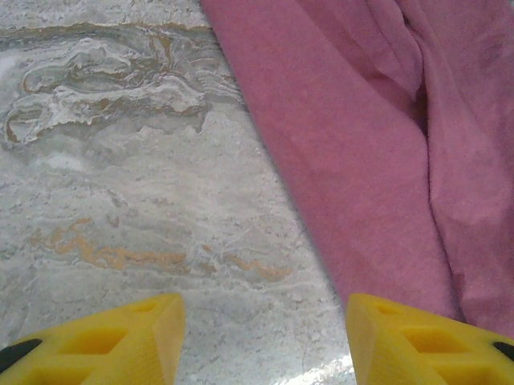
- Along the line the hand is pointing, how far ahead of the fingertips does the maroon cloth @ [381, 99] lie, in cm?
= 12.7
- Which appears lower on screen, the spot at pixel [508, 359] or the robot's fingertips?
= the spot at pixel [508, 359]
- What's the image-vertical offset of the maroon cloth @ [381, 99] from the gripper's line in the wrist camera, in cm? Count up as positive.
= 4.1
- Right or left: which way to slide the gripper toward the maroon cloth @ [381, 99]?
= right
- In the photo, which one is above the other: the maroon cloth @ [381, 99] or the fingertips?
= the maroon cloth @ [381, 99]
